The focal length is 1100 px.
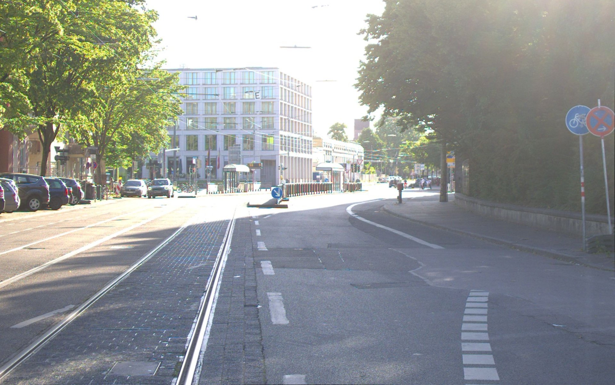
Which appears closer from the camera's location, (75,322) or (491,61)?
(75,322)

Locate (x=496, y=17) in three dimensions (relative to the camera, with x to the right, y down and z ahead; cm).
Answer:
(557, -496, 3205)

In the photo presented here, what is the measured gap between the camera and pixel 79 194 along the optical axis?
54147 mm

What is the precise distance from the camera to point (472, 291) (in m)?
15.2

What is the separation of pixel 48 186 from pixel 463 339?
4261 cm

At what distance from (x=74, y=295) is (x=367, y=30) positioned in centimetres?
3815

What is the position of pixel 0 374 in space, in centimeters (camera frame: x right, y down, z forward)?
(-233, 141, 838)

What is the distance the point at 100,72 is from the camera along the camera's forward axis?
2460 inches

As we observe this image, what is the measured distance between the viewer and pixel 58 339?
33.3 ft

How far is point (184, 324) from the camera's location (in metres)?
11.2

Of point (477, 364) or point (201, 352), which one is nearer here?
point (477, 364)

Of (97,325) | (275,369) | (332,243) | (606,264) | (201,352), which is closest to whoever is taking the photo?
(275,369)

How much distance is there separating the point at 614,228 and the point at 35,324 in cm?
1747

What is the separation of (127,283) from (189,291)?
4.76 feet

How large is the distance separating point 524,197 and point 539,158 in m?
3.29

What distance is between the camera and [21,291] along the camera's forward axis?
14.4 m

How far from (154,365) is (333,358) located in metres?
1.47

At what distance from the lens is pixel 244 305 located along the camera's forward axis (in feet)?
42.5

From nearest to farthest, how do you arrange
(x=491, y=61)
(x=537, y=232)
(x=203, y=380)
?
1. (x=203, y=380)
2. (x=537, y=232)
3. (x=491, y=61)

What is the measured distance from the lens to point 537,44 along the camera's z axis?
29972 mm

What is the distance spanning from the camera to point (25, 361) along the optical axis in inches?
357

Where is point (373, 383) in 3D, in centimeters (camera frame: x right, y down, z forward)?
(50, 143, 809)

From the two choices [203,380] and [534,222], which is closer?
[203,380]
